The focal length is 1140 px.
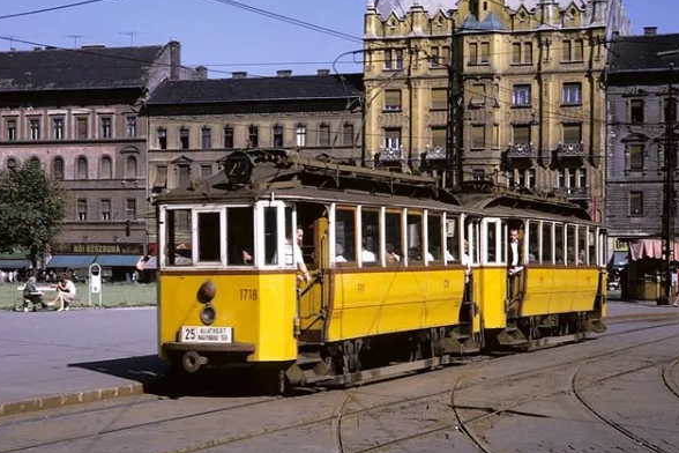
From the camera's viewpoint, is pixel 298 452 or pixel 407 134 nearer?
pixel 298 452

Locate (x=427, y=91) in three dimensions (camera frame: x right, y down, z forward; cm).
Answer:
(592, -902, 7642)

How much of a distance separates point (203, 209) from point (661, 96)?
204ft

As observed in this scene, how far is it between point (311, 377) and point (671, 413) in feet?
15.0

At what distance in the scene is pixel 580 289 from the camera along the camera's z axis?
85.4ft

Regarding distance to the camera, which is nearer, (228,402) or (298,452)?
(298,452)

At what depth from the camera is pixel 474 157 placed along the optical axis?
7533 centimetres

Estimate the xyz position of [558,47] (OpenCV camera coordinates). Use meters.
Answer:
(14.30, -11.66, 74.67)

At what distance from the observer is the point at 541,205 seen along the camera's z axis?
81.5 feet

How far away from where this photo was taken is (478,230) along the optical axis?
67.5ft

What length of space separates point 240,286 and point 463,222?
643 centimetres

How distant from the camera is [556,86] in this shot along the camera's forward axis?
2927 inches

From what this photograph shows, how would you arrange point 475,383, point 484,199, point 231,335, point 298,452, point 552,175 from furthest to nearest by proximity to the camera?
point 552,175 > point 484,199 > point 475,383 > point 231,335 > point 298,452

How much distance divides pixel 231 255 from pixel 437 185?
5665mm

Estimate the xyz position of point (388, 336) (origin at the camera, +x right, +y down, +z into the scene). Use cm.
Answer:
(75, 168, 1737)

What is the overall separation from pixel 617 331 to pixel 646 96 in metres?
44.8

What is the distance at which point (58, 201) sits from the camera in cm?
7705

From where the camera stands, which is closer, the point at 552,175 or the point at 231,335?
the point at 231,335

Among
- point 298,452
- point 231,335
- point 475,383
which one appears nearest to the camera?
point 298,452

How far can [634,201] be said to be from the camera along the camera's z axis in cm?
7366

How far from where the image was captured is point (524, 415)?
525 inches

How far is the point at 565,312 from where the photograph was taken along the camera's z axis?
25.3m

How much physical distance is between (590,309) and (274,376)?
1347cm
